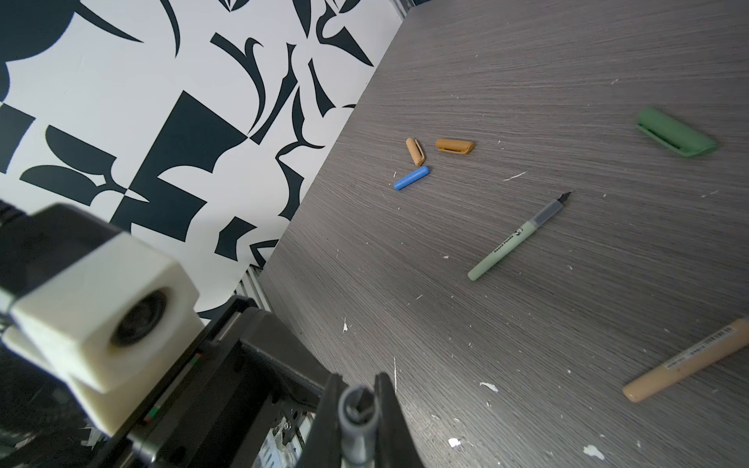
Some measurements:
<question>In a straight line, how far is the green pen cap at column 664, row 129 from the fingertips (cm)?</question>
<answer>32.4 cm</answer>
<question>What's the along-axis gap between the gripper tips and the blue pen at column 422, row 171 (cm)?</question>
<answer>33.1 cm</answer>
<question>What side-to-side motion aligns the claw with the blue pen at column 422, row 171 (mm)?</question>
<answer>102 mm to the right</answer>
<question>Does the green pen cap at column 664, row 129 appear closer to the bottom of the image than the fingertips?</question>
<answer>no</answer>
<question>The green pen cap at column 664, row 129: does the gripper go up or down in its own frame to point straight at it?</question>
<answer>up</answer>
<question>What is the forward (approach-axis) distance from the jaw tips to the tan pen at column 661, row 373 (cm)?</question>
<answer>5.7 cm</answer>
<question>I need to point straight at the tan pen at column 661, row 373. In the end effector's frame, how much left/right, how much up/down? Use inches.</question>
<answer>8.2 in to the right, 2.8 in down</answer>
